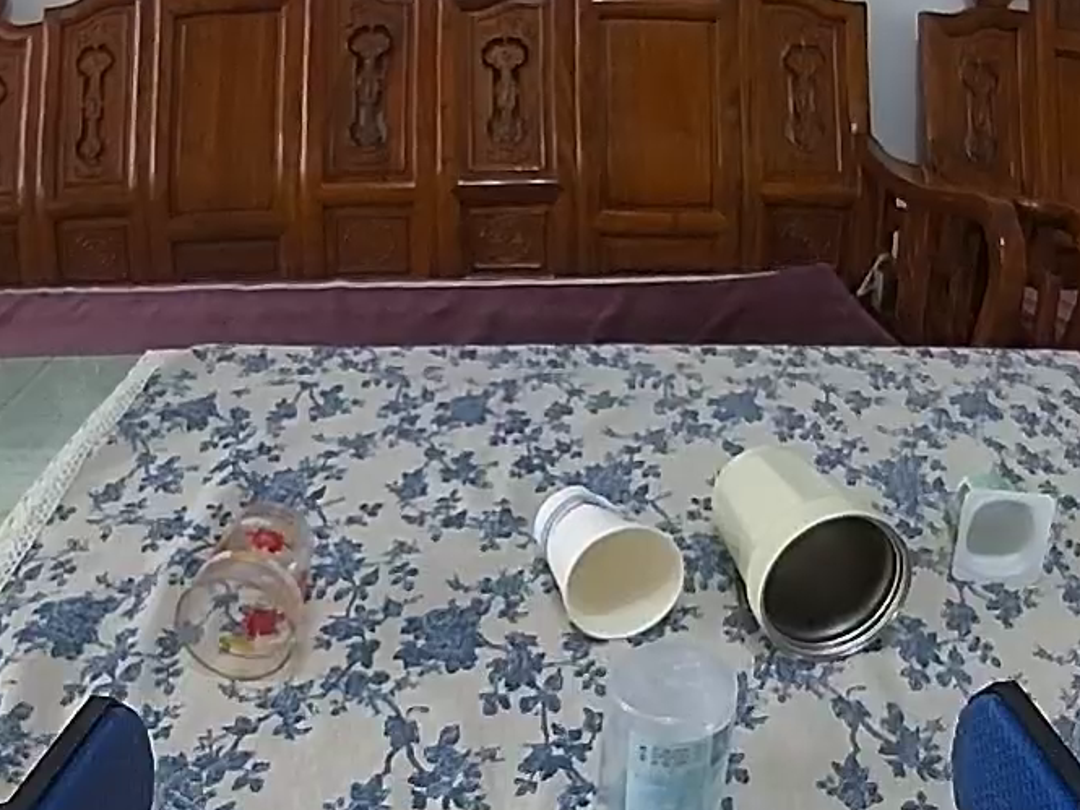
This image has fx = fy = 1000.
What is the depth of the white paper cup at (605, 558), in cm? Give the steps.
Physical size ≈ 6.8 cm
Opposite edges: (569, 621), (630, 515)
Apparent size = √((630 − 569)² + (621 − 515)²) = 122 px
Depth = focal length × physical size / apparent size = 1000 × 6.8 / 122 = 55.7 cm
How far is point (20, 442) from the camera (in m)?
0.77
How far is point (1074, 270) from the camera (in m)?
1.15
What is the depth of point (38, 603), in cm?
55.7
